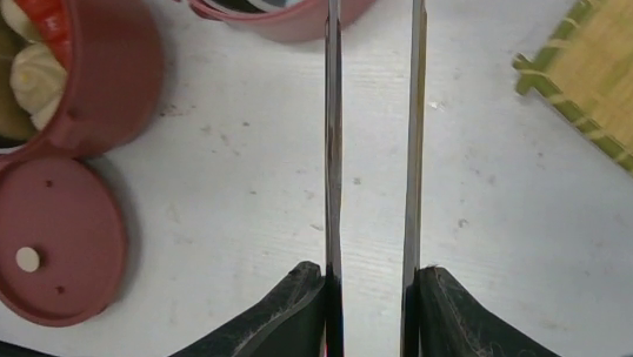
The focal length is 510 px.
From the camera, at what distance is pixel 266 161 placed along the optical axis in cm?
38.2

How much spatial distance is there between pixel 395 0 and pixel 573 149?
0.15 m

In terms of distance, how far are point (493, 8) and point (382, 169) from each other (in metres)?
0.12

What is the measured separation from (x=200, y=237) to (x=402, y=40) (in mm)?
212

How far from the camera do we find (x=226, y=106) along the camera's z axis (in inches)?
15.40

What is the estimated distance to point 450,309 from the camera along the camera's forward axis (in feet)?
0.32

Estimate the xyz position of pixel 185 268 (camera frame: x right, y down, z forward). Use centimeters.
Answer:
(-10.2, 7.1, 41.4)

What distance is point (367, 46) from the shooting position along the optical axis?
1.144 ft

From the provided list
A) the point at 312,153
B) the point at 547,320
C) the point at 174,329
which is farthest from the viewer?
the point at 174,329

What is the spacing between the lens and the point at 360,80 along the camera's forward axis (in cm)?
35.2

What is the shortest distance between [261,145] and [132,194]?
12.1 centimetres

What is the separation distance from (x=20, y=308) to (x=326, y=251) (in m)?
0.28

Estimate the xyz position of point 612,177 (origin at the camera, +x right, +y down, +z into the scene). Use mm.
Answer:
(183, -1, 296)

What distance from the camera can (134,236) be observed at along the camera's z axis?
0.43 m

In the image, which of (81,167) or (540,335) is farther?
(81,167)

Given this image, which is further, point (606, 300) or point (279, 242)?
point (279, 242)

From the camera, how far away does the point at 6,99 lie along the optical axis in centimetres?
41.6

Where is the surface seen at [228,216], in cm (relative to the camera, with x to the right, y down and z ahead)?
(-6.5, 2.9, 39.6)

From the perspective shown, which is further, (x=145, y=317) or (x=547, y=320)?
(x=145, y=317)

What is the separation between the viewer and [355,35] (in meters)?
0.35

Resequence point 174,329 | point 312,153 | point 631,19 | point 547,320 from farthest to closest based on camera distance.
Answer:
point 174,329 → point 312,153 → point 547,320 → point 631,19

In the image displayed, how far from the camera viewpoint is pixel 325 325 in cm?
11.6

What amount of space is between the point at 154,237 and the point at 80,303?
0.09 metres
